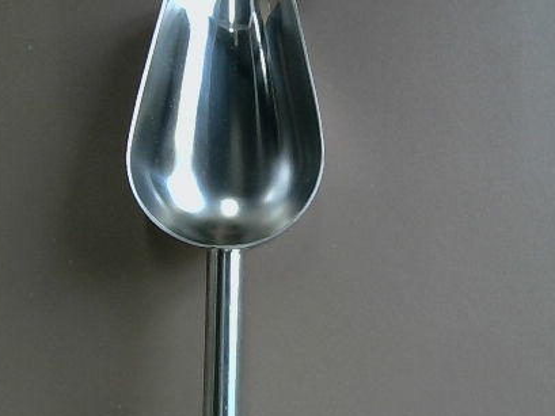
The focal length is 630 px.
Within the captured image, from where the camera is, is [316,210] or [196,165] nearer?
[196,165]

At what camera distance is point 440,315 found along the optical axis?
0.346m

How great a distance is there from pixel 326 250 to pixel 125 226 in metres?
0.112

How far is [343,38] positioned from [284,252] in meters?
0.124

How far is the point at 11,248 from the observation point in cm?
35.0

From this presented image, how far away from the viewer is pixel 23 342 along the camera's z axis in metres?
0.348

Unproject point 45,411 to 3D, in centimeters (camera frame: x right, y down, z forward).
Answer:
(-12.9, 11.3, 34.6)

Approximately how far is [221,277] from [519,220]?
17.0 cm

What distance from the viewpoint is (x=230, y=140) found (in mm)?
330

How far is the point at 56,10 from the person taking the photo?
1.160 feet

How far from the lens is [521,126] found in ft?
1.142

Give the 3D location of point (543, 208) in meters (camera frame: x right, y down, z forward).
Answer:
(0.148, 0.000, 0.347)

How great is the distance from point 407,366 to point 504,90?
0.163 meters

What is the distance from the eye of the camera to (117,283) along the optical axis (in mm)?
348

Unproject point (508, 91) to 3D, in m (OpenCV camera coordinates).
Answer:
(0.128, -0.065, 0.349)

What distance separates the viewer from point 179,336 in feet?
1.139

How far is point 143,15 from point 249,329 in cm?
18.5

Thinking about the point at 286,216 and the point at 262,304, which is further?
the point at 262,304

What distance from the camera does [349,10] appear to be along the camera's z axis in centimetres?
35.1

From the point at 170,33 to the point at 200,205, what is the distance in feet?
0.308
